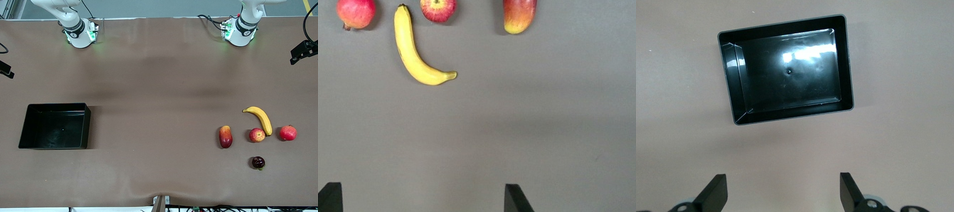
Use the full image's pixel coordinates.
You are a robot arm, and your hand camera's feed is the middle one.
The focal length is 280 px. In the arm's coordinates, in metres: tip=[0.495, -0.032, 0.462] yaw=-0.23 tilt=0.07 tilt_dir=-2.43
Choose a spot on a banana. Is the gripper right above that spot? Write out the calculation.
Banana: at (412, 48)
Spot straight below the gripper: (444, 91)
Gap right in the image ≈ -0.066 m
Gap up in the image ≈ 0.097 m
Image right, in the arm's axes = (cos(yaw), sin(yaw)) = (cos(-0.23), sin(-0.23)) = (0.974, -0.228)
Image up, in the arm's axes = (-sin(yaw), cos(yaw)) = (0.228, 0.974)
Move = gap right * image right + gap up * image up = -0.066 * (0.974, -0.228) + 0.097 * (0.228, 0.974) = (-0.042, 0.110) m
Goal = tip + move = (0.495, -0.032) + (-0.042, 0.110) = (0.453, 0.078) m
Length of the move = sqrt((-0.042)^2 + 0.110^2) = 0.118 m
Lined up (within 0.02 m)? 0.118 >= 0.02, so no
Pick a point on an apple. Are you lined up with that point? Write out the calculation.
Apple: at (438, 3)
Spot straight below the gripper: (444, 91)
Gap right in the image ≈ -0.007 m
Gap up in the image ≈ 0.182 m
Image right, in the arm's axes = (cos(yaw), sin(yaw)) = (cos(-0.23), sin(-0.23)) = (0.974, -0.228)
Image up, in the arm's axes = (-sin(yaw), cos(yaw)) = (0.228, 0.974)
Move = gap right * image right + gap up * image up = -0.007 * (0.974, -0.228) + 0.182 * (0.228, 0.974) = (0.035, 0.179) m
Goal = tip + move = (0.495, -0.032) + (0.035, 0.179) = (0.530, 0.147) m
Length of the move = sqrt(0.035^2 + 0.179^2) = 0.182 m
Lined up (within 0.02 m)? 0.182 >= 0.02, so no
